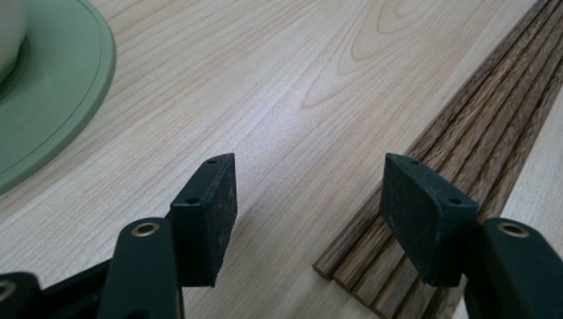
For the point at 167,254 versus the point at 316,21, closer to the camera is the point at 167,254.
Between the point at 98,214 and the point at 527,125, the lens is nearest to the point at 98,214.
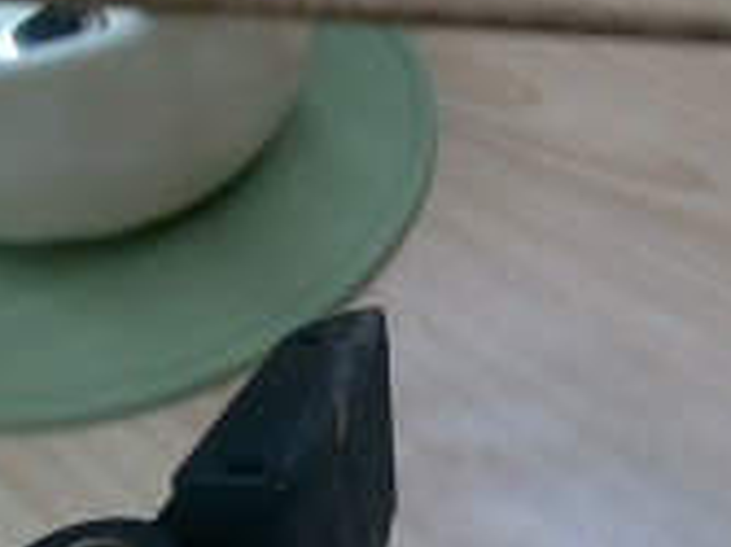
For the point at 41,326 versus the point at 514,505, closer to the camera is the point at 514,505.
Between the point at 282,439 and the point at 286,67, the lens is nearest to the point at 282,439.
